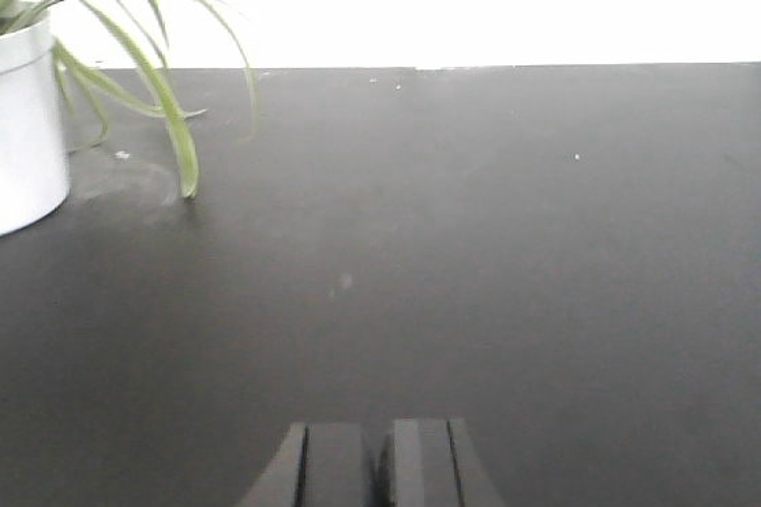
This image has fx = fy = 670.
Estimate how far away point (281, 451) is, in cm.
10.7
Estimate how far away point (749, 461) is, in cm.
29.8
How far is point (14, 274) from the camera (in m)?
0.43
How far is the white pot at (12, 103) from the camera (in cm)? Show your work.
True size ≈ 13.4 cm
Edge pixels: (12, 34), (12, 231)
Size in pixels = 231 − 34 = 197 px
Depth = focal length × true size / size in pixels = 670 × 13.4 / 197 = 45.6 cm
